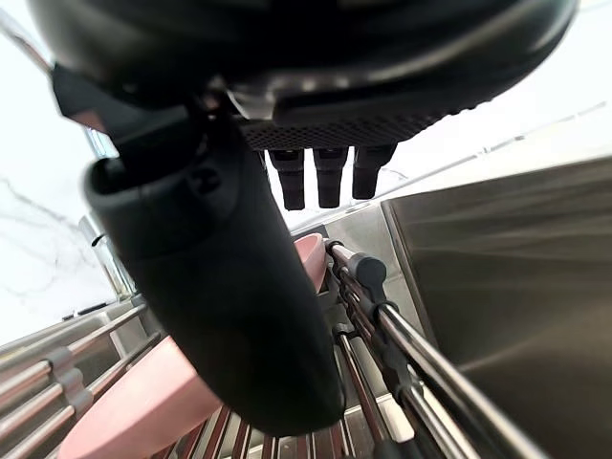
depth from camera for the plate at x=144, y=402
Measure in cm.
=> About 11.1 centimetres from the camera.
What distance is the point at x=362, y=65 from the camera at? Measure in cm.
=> 4.5 centimetres.
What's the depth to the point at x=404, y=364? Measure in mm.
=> 78 millimetres from the camera.
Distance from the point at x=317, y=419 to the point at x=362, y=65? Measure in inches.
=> I'd say 2.9 inches.
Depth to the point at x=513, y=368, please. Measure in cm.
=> Its depth is about 22.2 centimetres.
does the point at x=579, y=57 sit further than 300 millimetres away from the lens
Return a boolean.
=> true
